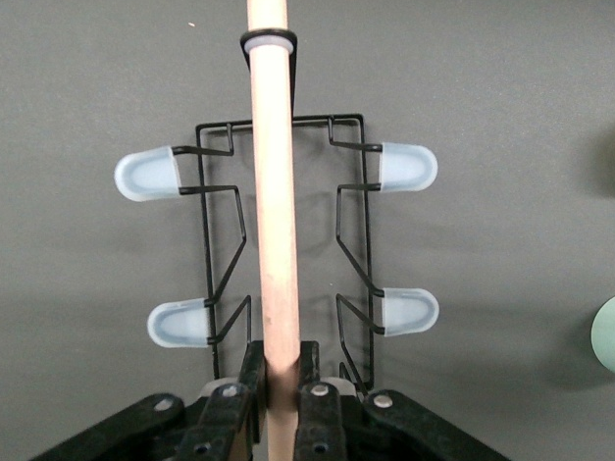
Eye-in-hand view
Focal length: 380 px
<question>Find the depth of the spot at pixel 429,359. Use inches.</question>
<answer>The spot at pixel 429,359 sits about 12.8 inches away.</answer>
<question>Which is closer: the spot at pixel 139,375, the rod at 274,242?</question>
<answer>The rod at 274,242 is in front.</answer>
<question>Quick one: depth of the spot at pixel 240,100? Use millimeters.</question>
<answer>I'd estimate 312 millimeters.</answer>
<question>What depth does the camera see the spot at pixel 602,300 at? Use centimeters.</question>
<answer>Approximately 32.5 centimeters.</answer>
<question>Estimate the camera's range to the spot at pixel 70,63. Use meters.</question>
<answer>0.307 meters, roughly.</answer>
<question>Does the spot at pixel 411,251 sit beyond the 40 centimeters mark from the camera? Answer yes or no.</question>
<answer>No.</answer>
